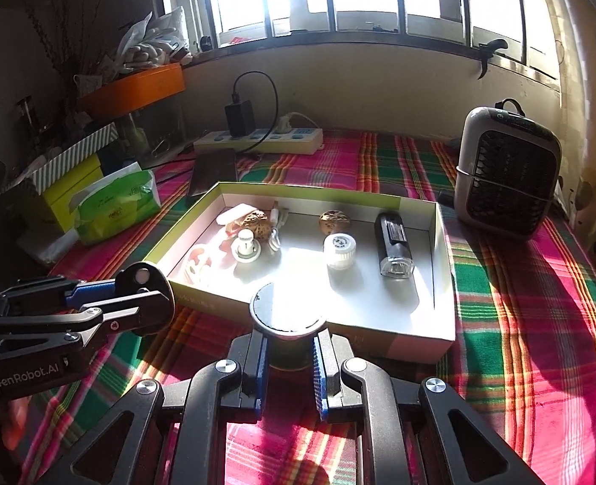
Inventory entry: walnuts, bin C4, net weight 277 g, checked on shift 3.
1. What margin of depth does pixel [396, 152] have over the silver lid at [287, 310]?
About 12.3 in
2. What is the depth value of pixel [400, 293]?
About 7.7 in
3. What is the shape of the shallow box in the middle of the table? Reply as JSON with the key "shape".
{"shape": "rectangular"}
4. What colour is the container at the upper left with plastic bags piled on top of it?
The container under the plastic bags is orange.
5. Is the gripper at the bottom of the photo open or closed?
Partly open, around an object
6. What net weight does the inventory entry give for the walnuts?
The entry gives a net weight of 277 g for the walnuts.
